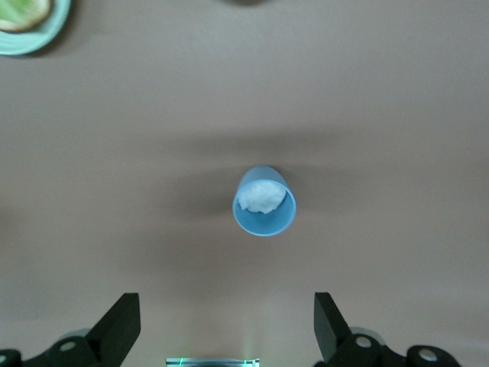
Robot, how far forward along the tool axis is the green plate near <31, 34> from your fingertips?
9.6 in in the pointing direction.
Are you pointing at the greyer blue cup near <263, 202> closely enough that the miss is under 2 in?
Yes.
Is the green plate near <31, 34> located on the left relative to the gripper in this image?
Yes.
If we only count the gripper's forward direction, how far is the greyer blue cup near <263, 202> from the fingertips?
About 11.3 in.
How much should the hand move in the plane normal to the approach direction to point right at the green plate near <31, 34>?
Shift 10.7 in to the left and 9.5 in up.
